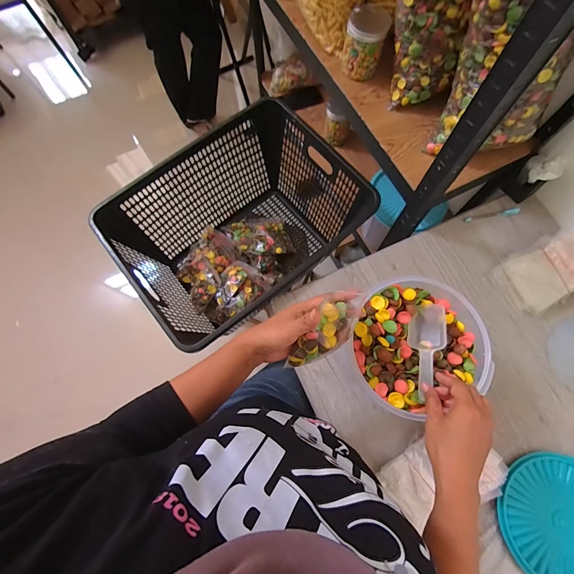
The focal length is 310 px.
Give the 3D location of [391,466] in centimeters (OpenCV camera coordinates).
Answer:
(19.2, 32.9, 57.1)

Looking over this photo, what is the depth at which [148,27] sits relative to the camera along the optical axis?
1.21 metres

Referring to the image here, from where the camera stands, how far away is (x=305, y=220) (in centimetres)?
101.5

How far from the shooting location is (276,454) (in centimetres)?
25.9

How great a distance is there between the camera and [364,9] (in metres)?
0.66

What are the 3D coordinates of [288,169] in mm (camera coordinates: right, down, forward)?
(6, -354, 936)

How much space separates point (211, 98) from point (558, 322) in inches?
67.29

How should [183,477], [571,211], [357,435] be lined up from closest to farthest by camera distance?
[183,477]
[357,435]
[571,211]

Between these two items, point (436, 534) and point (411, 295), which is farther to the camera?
point (411, 295)

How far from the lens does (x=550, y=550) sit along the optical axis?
52.8 centimetres

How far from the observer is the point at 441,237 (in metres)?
0.72

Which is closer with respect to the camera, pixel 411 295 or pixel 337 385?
pixel 411 295

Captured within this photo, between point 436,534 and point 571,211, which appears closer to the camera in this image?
point 436,534

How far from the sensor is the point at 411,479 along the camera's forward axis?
558 mm

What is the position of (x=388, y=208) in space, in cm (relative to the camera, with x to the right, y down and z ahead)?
(27.1, -20.8, 83.1)

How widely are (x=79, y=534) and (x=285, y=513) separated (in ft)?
0.43

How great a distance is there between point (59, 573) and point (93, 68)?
273.5 cm

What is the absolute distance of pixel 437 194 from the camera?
60.9cm

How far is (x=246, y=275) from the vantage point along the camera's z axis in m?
0.86

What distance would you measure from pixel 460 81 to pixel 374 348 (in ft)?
1.70

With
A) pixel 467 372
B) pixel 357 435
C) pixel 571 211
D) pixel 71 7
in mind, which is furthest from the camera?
pixel 71 7

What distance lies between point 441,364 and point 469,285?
0.28 m

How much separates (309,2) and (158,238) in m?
0.68
